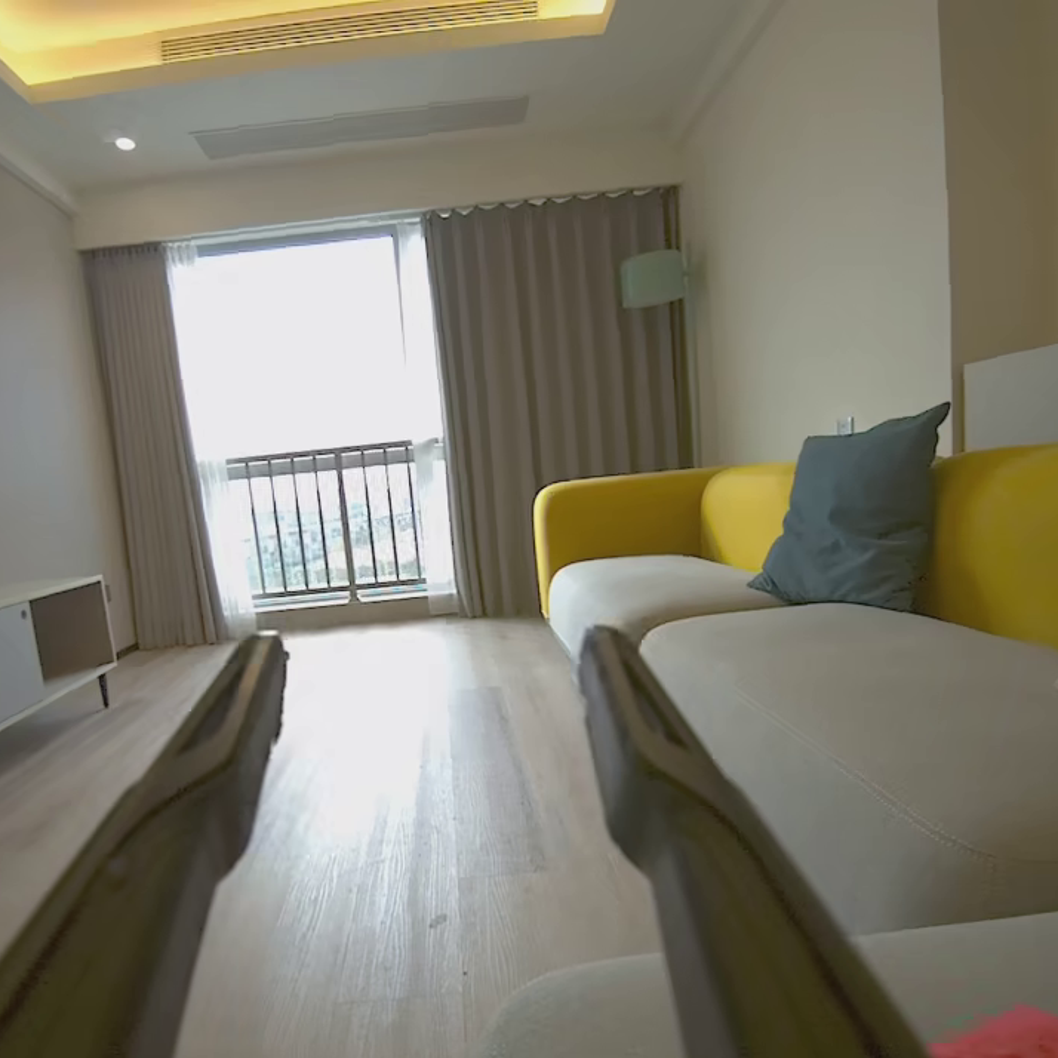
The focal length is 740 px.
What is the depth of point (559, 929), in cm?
108.4
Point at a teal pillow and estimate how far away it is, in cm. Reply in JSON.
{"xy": [860, 520], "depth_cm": 142.9}
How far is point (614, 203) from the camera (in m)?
3.278
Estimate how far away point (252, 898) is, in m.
1.254
